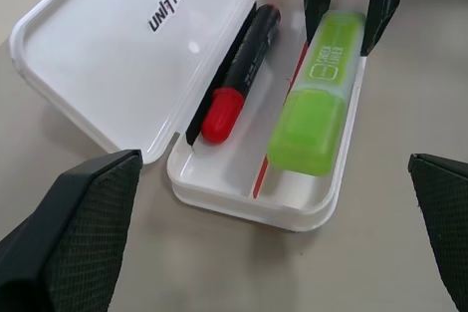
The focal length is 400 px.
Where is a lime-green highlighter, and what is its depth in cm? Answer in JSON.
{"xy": [307, 133], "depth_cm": 17.6}
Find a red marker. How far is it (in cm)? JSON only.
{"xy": [229, 97], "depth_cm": 23.3}
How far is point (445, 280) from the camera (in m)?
0.084
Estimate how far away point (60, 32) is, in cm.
18.0
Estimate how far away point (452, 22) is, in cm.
28.8
